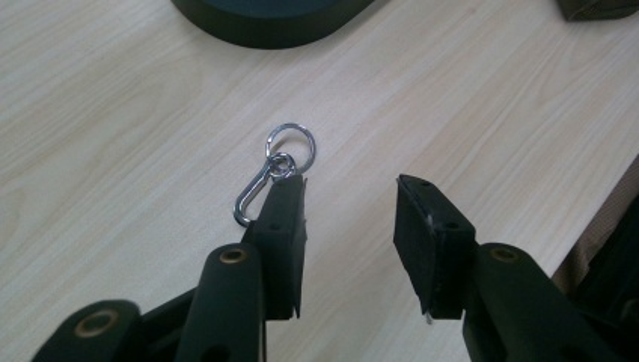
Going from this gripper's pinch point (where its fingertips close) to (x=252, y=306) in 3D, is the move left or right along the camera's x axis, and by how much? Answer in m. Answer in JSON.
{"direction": "left", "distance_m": 0.021}

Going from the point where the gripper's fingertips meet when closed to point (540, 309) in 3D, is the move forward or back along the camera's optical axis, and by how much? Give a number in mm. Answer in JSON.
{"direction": "back", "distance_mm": 59}

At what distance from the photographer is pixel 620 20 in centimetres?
24.6

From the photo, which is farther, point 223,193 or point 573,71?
point 573,71

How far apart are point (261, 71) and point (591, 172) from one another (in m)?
0.226

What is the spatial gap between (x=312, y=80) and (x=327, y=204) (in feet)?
0.264

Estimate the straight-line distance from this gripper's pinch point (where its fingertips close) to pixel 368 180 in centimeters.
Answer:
8.8

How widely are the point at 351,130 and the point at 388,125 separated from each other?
2.4 cm

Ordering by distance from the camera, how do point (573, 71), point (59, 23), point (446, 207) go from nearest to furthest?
point (446, 207) → point (59, 23) → point (573, 71)

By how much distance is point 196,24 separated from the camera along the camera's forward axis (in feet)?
0.682

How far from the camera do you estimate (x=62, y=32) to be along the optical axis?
20.2cm

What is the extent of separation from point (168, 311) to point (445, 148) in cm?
18.8

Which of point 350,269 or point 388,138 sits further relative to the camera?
point 388,138

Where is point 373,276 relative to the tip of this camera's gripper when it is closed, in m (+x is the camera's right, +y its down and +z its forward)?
(0.021, 0.047, 0.073)

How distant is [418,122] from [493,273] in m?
0.160

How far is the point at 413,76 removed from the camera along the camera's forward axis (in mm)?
218

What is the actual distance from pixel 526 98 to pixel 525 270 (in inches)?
7.95

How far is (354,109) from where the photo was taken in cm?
20.8

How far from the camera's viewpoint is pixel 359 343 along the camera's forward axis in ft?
0.583

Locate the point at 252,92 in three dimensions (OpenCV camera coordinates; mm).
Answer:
(-42, -55, 204)

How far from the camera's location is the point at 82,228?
0.177 meters

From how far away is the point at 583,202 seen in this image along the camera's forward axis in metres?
0.209

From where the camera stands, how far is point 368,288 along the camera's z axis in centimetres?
18.5

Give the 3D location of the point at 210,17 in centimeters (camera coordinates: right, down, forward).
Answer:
(-6.5, -9.8, 19.4)

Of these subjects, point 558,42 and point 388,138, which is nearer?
point 388,138

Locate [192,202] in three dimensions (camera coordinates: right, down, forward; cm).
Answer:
(-7.3, 1.2, 18.6)

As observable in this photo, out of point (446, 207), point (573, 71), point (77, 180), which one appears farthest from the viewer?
point (573, 71)
